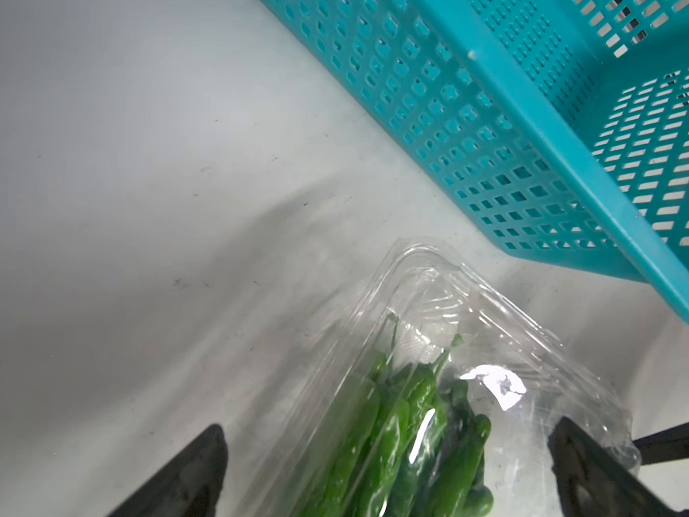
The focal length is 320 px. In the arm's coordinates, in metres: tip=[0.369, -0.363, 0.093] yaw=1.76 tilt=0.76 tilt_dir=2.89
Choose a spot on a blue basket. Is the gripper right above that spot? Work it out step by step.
Blue basket: at (597, 104)
Where the gripper would land: (328, 392)
Gap right in the image ≈ 0.206 m
Gap up in the image ≈ 0.192 m
Image right, in the arm's axes = (cos(yaw), sin(yaw)) = (cos(1.76), sin(1.76)) = (-0.188, 0.982)
Image up, in the arm's axes = (-sin(yaw), cos(yaw)) = (-0.982, -0.188)
Move = gap right × image right + gap up × image up = 0.206 × (-0.188, 0.982) + 0.192 × (-0.982, -0.188) = (-0.227, 0.166) m
Target = tip + move = (0.369, -0.363) + (-0.227, 0.166) = (0.142, -0.197) m
Length of the move = √((-0.227)² + 0.166²) = 0.281 m
Lined up (within 0.02 m)? 0.281 ≥ 0.02, so no
